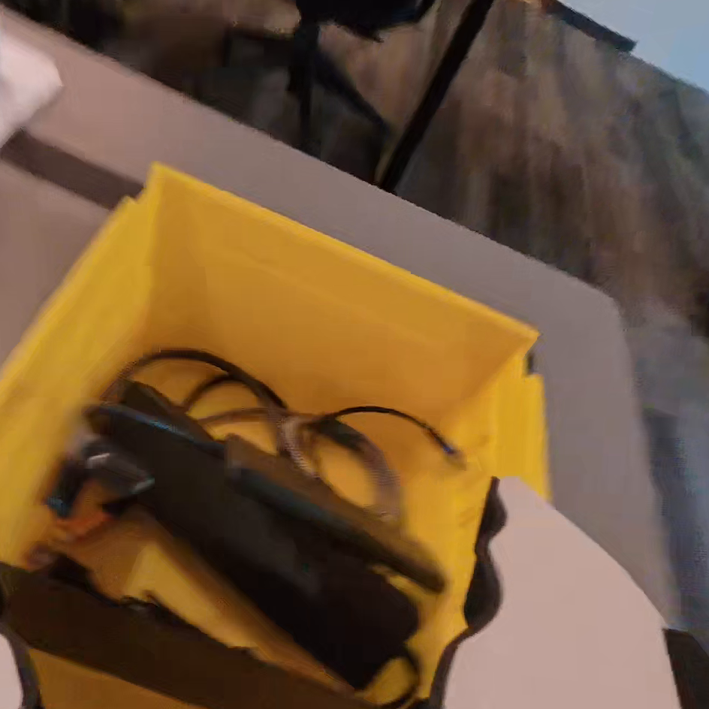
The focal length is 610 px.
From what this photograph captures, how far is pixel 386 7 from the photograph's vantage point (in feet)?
6.137

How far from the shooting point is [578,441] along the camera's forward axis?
1.593 feet

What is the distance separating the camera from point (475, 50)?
3.475 m

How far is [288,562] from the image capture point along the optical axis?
0.800 ft

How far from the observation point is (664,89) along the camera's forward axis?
4.268 meters

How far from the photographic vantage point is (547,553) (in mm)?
101
